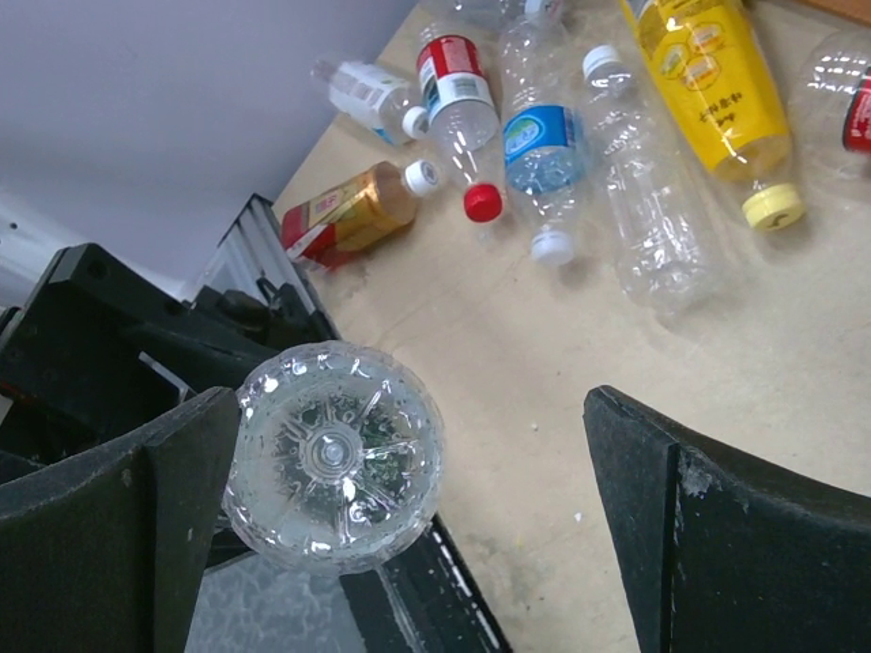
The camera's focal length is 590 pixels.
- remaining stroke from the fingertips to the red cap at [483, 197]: 31.1 centimetres
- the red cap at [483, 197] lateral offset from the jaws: 5.8 centimetres to the right
